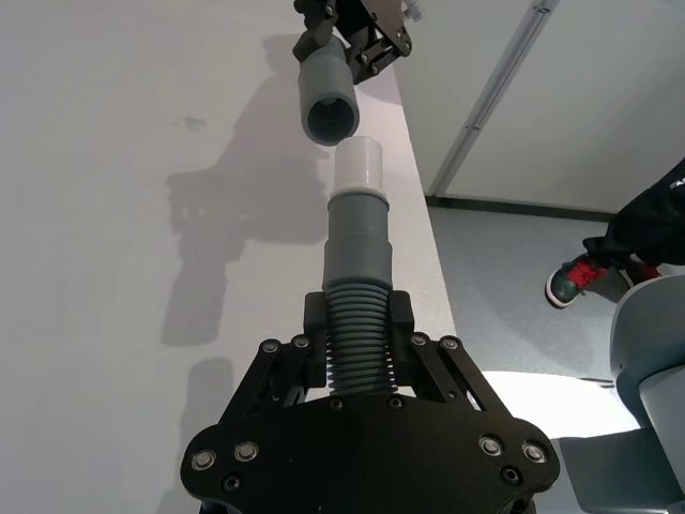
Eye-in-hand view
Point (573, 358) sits 114 cm from the camera.
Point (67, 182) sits 28 cm from the camera.
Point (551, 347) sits 114 cm from the camera.
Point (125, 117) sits 32 cm from the camera.
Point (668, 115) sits 117 cm from the camera.
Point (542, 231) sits 142 cm from the camera.
